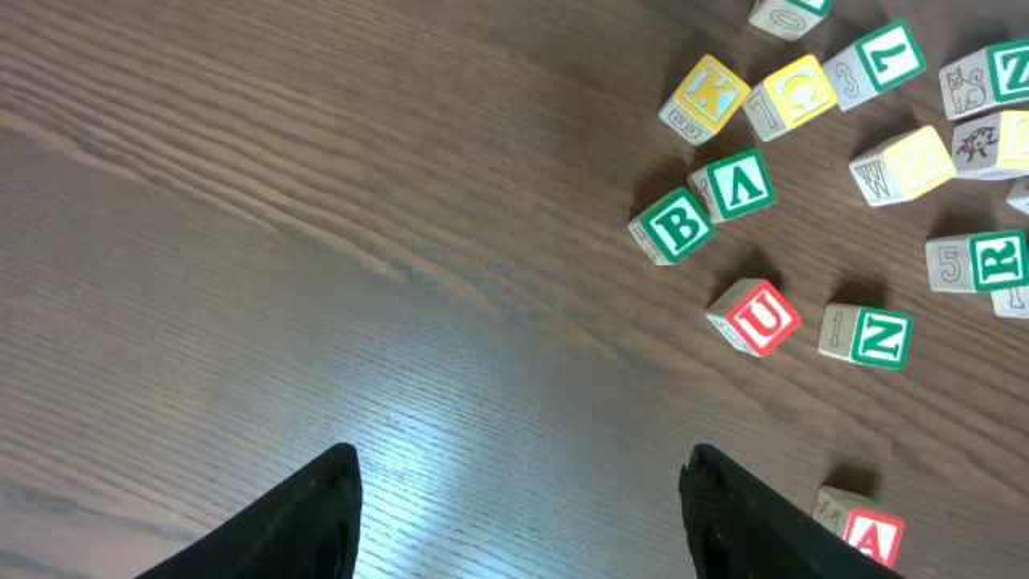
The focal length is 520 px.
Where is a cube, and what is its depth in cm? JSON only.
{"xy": [751, 314], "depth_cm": 27.1}
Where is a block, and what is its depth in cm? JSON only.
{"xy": [698, 110], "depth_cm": 26.8}
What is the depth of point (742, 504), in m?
0.071
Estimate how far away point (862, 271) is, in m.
0.300
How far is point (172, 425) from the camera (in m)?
0.302
